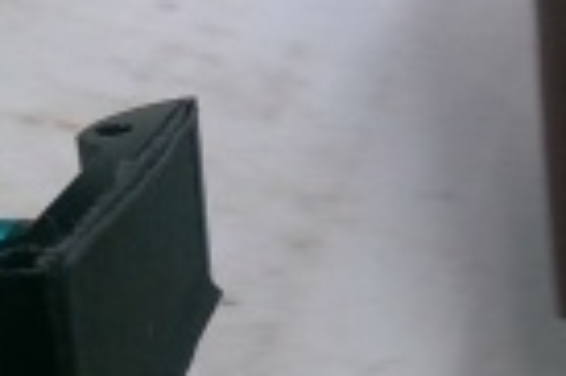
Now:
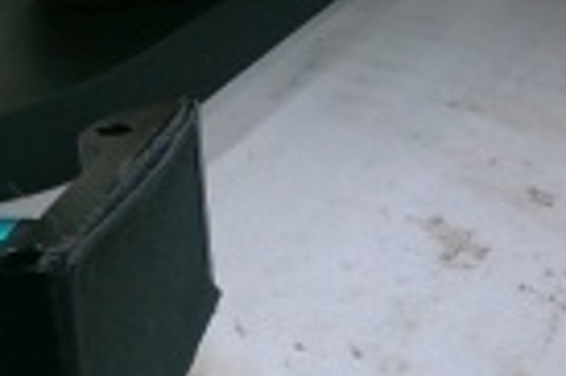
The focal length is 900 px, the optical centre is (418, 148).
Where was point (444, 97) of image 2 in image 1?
[23, 110]
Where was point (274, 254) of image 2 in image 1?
out of view
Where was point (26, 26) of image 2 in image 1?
out of view
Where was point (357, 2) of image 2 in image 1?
out of view
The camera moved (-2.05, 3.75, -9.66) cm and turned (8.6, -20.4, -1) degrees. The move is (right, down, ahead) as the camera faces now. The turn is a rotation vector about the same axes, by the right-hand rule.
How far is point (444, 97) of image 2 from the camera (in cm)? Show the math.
Match in image 1: (23, 110)
Lens distortion: small
With the camera's turn undone = (23, 110) rotated by (-8.6, 20.4, 1) degrees = (365, 241)
Disparity in y = 241 - 97 = 144 px
Pixels from centre = 241 - 148 = 93 px
Depth = (focal length * move down - pixels from centre * move ahead) / disparity = (900 * 3.75 - 93 * (-9.66)) / 144 = (3375 - (-898.38)) / 144 = 4273.38 / 144 = 29.7 cm
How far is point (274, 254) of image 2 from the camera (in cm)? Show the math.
Match in image 1: out of view, so can't triangulate
Estimated depth: about 24.1 cm
